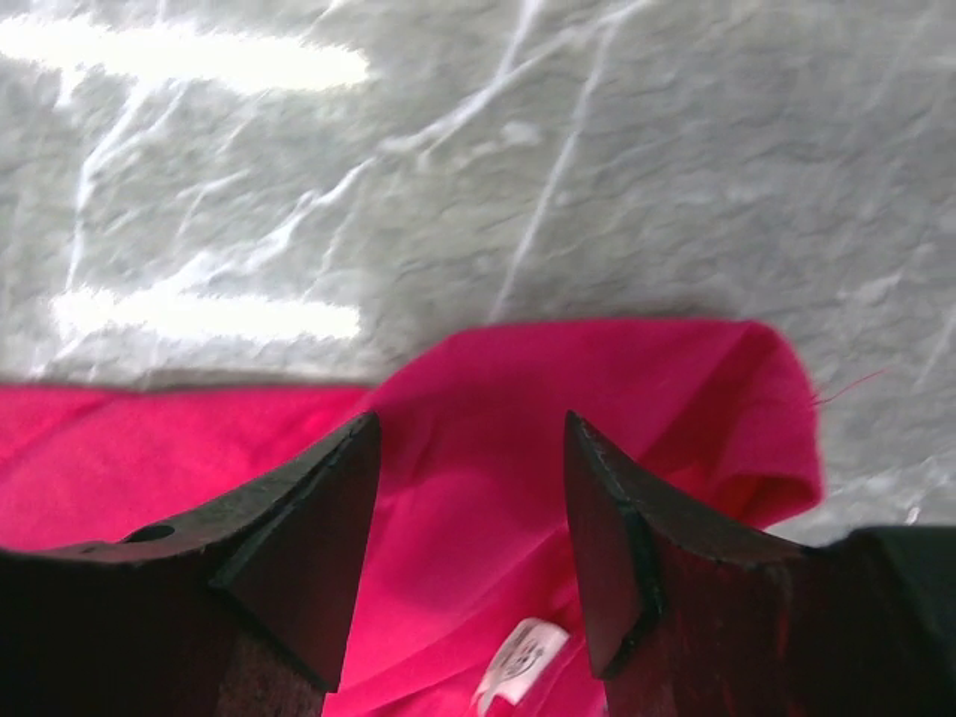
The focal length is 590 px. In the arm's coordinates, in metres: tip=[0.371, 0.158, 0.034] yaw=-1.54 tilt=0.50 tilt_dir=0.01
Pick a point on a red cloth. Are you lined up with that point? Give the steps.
Red cloth: pixel (705, 402)
Where the gripper would land: (469, 416)
Offset right in the picture ≈ 0.061 m
Offset up in the picture ≈ 0.005 m
Picture right, in the arm's axes = (cos(yaw), sin(yaw)) = (cos(-1.54), sin(-1.54)) = (0.031, -1.000)
Picture up, in the arm's axes = (-sin(yaw), cos(yaw)) = (1.000, 0.031)
Move = offset right · picture right + offset up · picture up = 0.061 · (0.031, -1.000) + 0.005 · (1.000, 0.031) = (0.007, -0.061) m
Goal = tip + move = (0.371, 0.158) + (0.007, -0.061) = (0.378, 0.097) m
Distance to move = √(0.007² + (-0.061)²) = 0.061 m
Lined up (within 0.02 m)? 0.061 ≥ 0.02, so no
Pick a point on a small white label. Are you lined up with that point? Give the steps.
Small white label: pixel (535, 641)
Where the gripper would land: (469, 416)
Offset right in the picture ≈ 0.018 m
Offset up in the picture ≈ -0.070 m
Picture right, in the arm's axes = (cos(yaw), sin(yaw)) = (cos(-1.54), sin(-1.54)) = (0.031, -1.000)
Picture up, in the arm's axes = (-sin(yaw), cos(yaw)) = (1.000, 0.031)
Move = offset right · picture right + offset up · picture up = 0.018 · (0.031, -1.000) + (-0.070) · (1.000, 0.031) = (-0.069, -0.020) m
Goal = tip + move = (0.371, 0.158) + (-0.069, -0.020) = (0.302, 0.138) m
Distance to move = √((-0.069)² + (-0.020)²) = 0.072 m
Lined up (within 0.02 m)? 0.072 ≥ 0.02, so no
